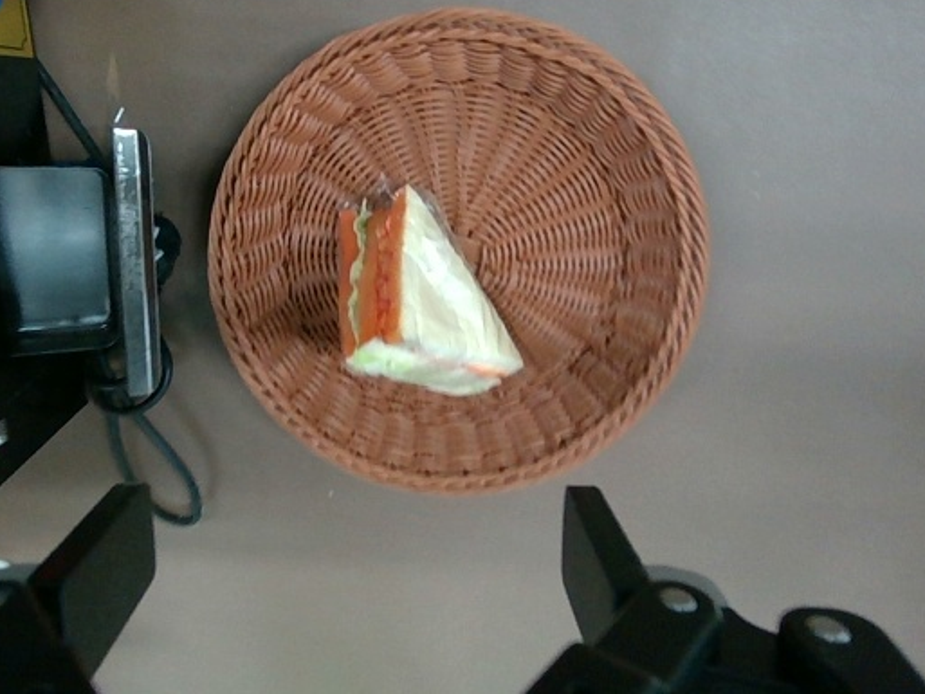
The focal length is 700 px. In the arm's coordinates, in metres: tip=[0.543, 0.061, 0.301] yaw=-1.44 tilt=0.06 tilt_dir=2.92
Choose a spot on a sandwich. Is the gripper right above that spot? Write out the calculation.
Sandwich: at (421, 301)
Going straight down, the gripper lands at: (397, 290)
Gap right in the image ~ 0.012 m
Gap up in the image ~ -0.008 m
Image right, in the arm's axes = (cos(yaw), sin(yaw)) = (cos(-1.44), sin(-1.44)) = (0.130, -0.991)
Image up, in the arm's axes = (-sin(yaw), cos(yaw)) = (0.991, 0.130)
Move = gap right * image right + gap up * image up = 0.012 * (0.130, -0.991) + (-0.008) * (0.991, 0.130) = (-0.006, -0.013) m
New position = tip + move = (0.543, 0.061) + (-0.006, -0.013) = (0.537, 0.048) m
Distance to move = sqrt((-0.006)**2 + (-0.013)**2) = 0.014 m
Lined up (within 0.02 m)? 0.014 < 0.02, so yes
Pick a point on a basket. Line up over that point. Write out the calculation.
Basket: at (592, 190)
Going straight down, the gripper lands at: (397, 290)
Gap right in the image ~ 0.118 m
Gap up in the image ~ 0.039 m
Image right, in the arm's axes = (cos(yaw), sin(yaw)) = (cos(-1.44), sin(-1.44)) = (0.130, -0.991)
Image up, in the arm's axes = (-sin(yaw), cos(yaw)) = (0.991, 0.130)
Move = gap right * image right + gap up * image up = 0.118 * (0.130, -0.991) + 0.039 * (0.991, 0.130) = (0.054, -0.112) m
New position = tip + move = (0.543, 0.061) + (0.054, -0.112) = (0.597, -0.051) m
Distance to move = sqrt(0.054**2 + (-0.112)**2) = 0.124 m
Lined up already (within 0.02 m)? 0.124 >= 0.02, so no
